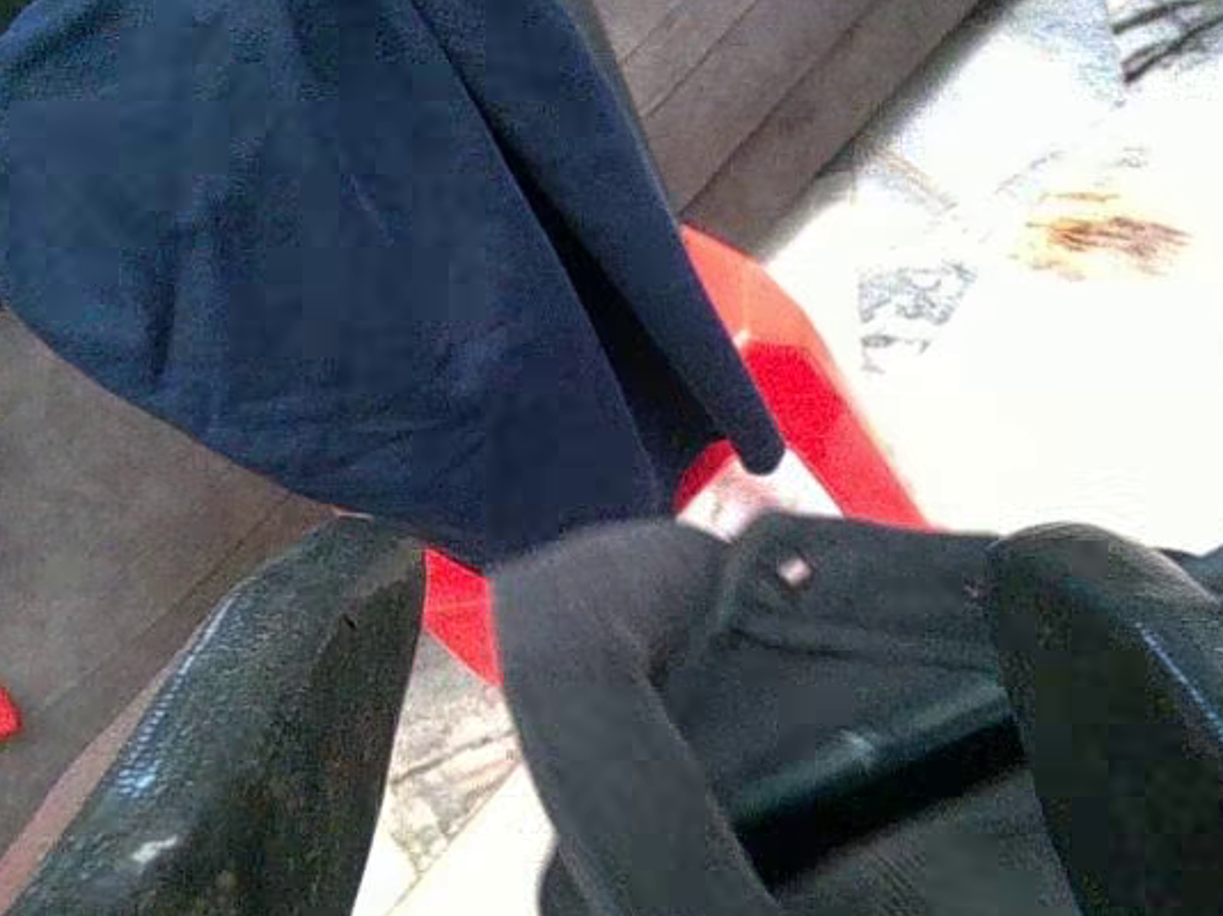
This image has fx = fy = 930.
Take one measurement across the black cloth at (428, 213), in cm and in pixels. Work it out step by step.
Actual span ≈ 18.2 cm
Edge pixels: (89, 373), (628, 120)
Apparent span = √((628 - 89)² + (373 - 120)²) = 595 px
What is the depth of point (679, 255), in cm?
34.1
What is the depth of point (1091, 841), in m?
0.081
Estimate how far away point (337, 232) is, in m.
0.255
